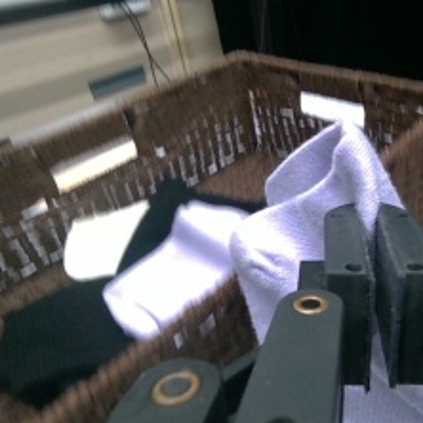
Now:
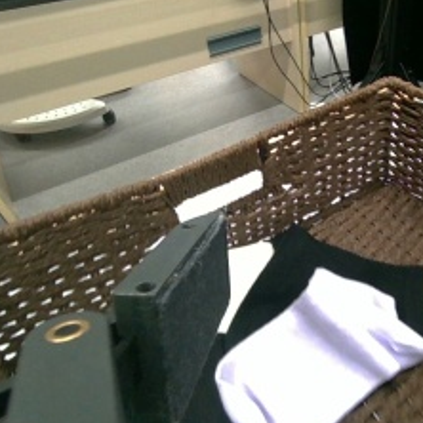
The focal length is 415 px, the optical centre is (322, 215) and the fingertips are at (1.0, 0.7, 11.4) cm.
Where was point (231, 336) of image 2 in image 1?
[118, 271]
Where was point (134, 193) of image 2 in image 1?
[5, 157]
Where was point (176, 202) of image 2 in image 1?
[49, 165]
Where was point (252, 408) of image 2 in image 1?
[140, 313]
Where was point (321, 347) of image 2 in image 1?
[199, 261]
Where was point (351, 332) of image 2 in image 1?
[220, 240]
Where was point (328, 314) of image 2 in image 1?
[202, 232]
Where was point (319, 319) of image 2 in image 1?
[195, 237]
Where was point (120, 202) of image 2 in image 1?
out of view
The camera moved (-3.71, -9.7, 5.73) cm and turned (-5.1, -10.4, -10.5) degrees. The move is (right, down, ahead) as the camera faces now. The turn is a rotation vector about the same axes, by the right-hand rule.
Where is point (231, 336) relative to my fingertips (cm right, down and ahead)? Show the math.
In image 1: (118, 271)
Lens distortion: small
Corrected for the turn = (118, 271) rotated by (5.1, 10.4, 10.5) degrees = (202, 203)
Shift in y = 203 - 336 = -133 px
Pixels from centre = 203 - 215 = -12 px
Depth = (focal length · move down - pixels from centre · move ahead) / shift = (415 · (-9.7) - (-12) · 5.73) / (-133) = (-4025.5 - (-68.76)) / (-133) = -3956.74 / (-133) = 29.7 cm
Right of the camera = (x - centre x) · depth / focal length = (231 - 322) · 29.7 / 415 = -6.5 cm
Down from the camera = (y - centre y) · depth / focal length = (336 - 215) · 29.7 / 415 = 8.7 cm
Offset = (right, down, depth) - fingertips = (-6.5, 8.7, 29.7) - (1.0, 0.7, 11.4) = (-7.5, 8.0, 18.3) cm
Is that point where the fingertips would close? no
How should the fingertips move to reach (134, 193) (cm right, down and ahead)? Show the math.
In image 1: (5, 157)
Lens distortion: small
Corrected for the turn = (5, 157) rotated by (5.1, 10.4, 10.5) degrees = (122, 81)
Shift in y = 81 - 193 = -112 px
Pixels from centre = 81 - 215 = -134 px
Depth = (focal length · move down - pixels from centre · move ahead) / shift = (415 · (-9.7) - (-134) · 5.73) / (-112) = (-4025.5 - (-767.82)) / (-112) = -3257.68 / (-112) = 29.1 cm
Right of the camera = (x - centre x) · depth / focal length = (134 - 322) · 29.1 / 415 = -13.2 cm
Down from the camera = (y - centre y) · depth / focal length = (193 - 215) · 29.1 / 415 = -1.5 cm
Offset = (right, down, depth) - fingertips = (-13.2, -1.5, 29.1) - (1.0, 0.7, 11.4) = (-14.2, -2.2, 17.7) cm
Is that point where the fingertips would close? no
